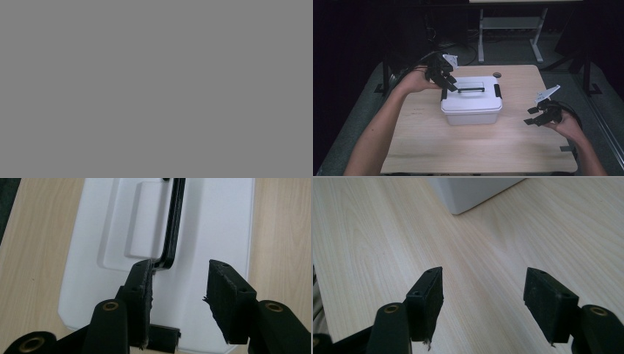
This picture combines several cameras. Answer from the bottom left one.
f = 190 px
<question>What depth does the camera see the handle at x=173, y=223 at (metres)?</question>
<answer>Somewhere near 0.140 metres.</answer>
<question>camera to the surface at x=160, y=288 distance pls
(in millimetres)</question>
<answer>It's about 175 millimetres away.</answer>
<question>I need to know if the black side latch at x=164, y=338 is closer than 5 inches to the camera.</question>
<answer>No</answer>
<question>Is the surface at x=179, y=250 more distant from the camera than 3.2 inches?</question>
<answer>Yes</answer>
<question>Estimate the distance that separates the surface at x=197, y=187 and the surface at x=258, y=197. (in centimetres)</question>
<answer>~19.8 centimetres</answer>
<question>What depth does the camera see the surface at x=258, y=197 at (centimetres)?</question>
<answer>I'd say 31.8 centimetres.</answer>
